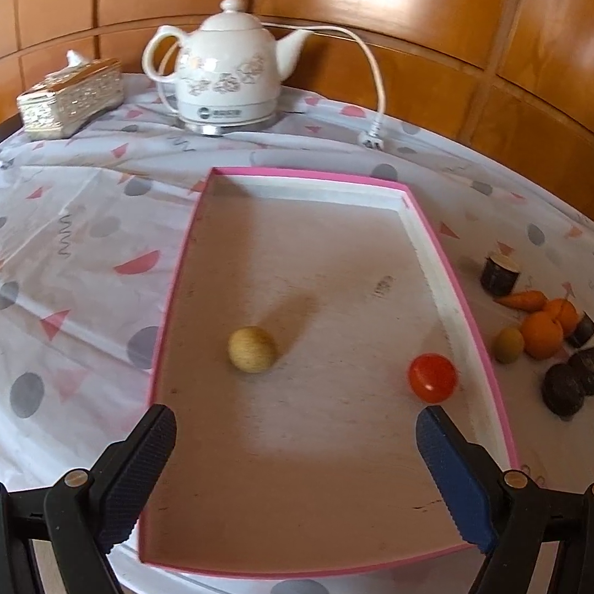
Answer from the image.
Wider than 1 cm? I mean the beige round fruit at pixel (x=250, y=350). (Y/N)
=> Y
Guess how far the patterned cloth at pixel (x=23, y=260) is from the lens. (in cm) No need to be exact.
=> It's about 23 cm away.
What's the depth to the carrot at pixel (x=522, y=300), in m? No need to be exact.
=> I'd say 0.26 m.
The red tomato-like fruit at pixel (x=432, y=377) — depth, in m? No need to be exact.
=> Estimated at 0.18 m.
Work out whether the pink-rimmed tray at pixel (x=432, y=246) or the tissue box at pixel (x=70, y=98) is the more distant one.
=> It would be the tissue box.
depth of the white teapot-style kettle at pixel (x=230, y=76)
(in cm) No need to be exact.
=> Roughly 34 cm from the viewpoint.
